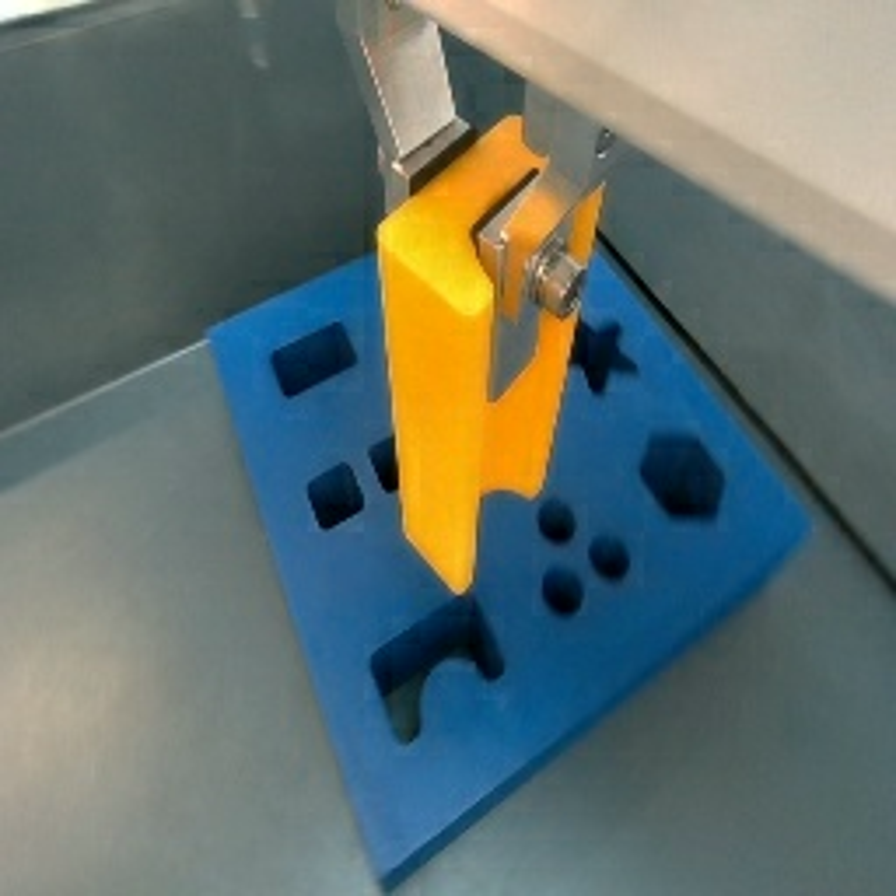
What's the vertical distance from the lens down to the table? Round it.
27 cm
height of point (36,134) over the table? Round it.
11 cm
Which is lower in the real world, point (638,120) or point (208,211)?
Point (208,211)
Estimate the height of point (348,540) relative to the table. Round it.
5 cm
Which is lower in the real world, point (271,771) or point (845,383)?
Point (271,771)
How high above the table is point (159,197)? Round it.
7 cm
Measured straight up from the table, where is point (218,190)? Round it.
7 cm
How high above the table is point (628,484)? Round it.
5 cm
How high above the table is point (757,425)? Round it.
0 cm
